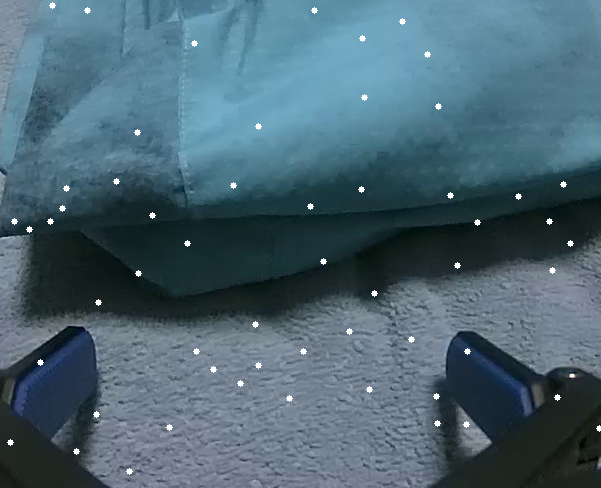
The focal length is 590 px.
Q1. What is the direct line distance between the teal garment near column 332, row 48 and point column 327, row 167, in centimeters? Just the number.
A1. 4.8

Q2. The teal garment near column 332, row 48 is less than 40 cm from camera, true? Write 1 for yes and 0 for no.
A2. 1

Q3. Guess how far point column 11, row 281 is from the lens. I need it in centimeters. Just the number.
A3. 19.2

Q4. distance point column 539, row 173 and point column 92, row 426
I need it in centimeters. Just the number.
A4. 16.3

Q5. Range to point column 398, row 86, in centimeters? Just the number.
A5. 17.3

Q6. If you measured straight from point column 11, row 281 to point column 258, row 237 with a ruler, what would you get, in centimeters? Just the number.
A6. 9.1

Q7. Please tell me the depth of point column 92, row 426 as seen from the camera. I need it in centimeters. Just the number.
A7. 16.6

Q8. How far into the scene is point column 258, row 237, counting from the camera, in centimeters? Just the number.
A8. 18.1

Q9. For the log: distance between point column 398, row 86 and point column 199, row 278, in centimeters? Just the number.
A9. 8.6

